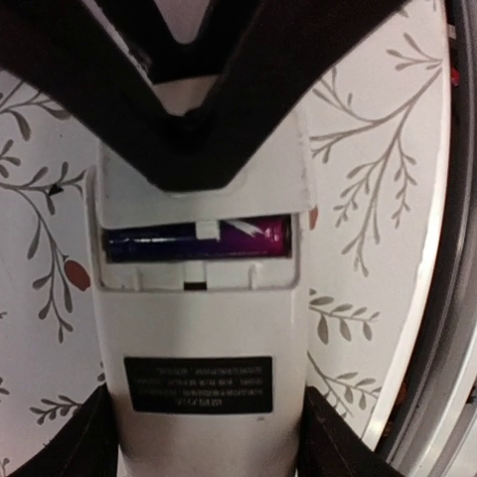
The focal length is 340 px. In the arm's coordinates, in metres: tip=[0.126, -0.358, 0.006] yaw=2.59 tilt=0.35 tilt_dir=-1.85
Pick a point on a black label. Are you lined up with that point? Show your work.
Black label: at (165, 385)
Spot straight below the gripper: (206, 405)
Gap right in the image: about -0.009 m
Gap up in the image: about 0.016 m
Image right, in the arm's axes = (cos(yaw), sin(yaw)) = (cos(2.59), sin(2.59)) = (-0.852, 0.524)
Image up, in the arm's axes = (-sin(yaw), cos(yaw)) = (-0.524, -0.852)
Move = gap right * image right + gap up * image up = -0.009 * (-0.852, 0.524) + 0.016 * (-0.524, -0.852) = (-0.001, -0.018) m
New position = tip + move = (0.126, -0.358) + (-0.001, -0.018) = (0.125, -0.376) m
Distance to move = sqrt((-0.001)^2 + (-0.018)^2) = 0.018 m
Lined up (within 0.02 m)? 0.018 < 0.02, so yes
